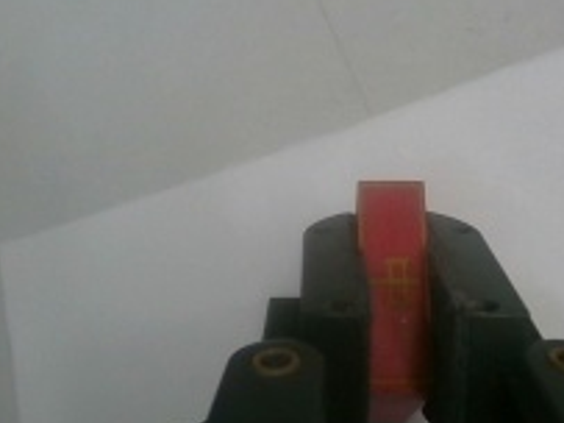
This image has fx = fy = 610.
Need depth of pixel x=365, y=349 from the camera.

7.7 centimetres

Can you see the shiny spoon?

No

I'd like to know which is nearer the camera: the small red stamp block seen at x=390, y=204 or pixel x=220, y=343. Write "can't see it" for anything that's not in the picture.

The small red stamp block seen at x=390, y=204

